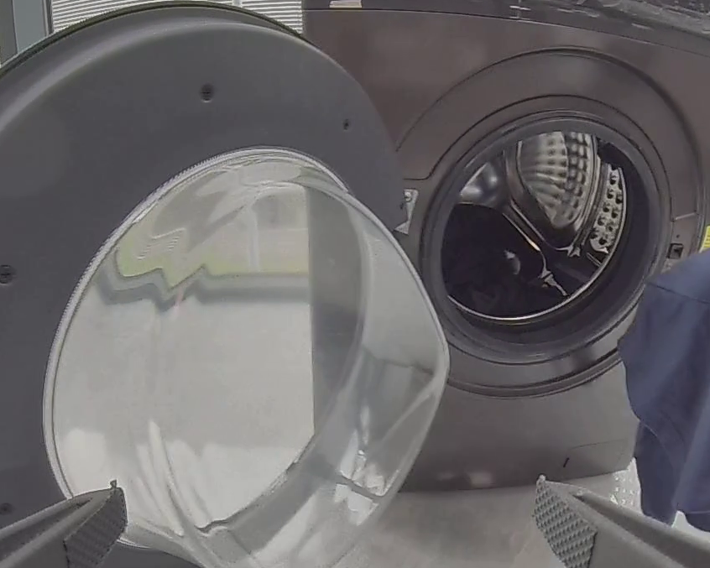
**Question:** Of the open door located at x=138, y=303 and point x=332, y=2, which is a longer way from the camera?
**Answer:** point x=332, y=2

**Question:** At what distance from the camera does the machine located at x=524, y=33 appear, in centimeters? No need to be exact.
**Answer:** 39

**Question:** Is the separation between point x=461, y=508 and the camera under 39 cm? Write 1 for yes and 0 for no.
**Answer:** 0

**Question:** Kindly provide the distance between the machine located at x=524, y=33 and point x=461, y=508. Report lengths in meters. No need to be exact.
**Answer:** 0.70

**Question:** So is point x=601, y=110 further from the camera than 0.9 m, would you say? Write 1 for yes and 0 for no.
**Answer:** 0

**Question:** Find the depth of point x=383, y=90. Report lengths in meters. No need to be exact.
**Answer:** 0.41

